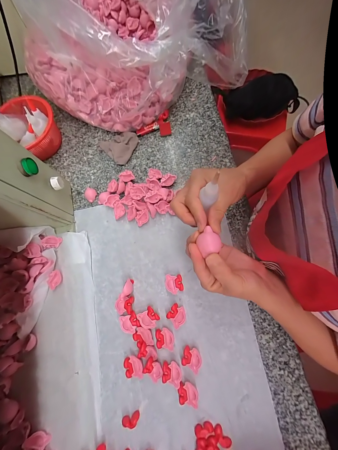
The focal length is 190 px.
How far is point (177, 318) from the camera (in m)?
0.346
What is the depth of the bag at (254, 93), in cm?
69.0
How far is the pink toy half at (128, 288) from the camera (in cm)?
37.2
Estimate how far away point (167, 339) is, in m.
0.342
